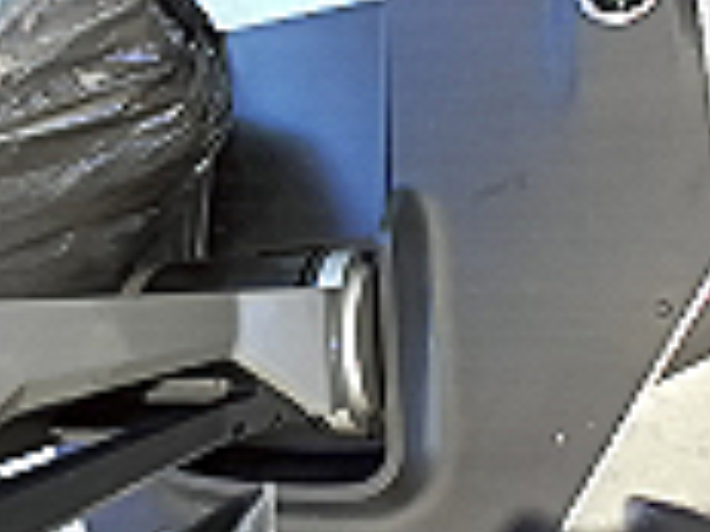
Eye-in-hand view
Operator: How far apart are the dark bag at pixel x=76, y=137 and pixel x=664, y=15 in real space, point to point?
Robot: They're about 39.3 cm apart.
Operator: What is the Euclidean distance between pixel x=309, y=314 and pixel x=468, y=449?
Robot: It's about 16.3 cm.
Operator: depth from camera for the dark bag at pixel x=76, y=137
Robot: Roughly 33.0 cm.
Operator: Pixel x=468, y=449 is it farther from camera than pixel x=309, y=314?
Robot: Yes
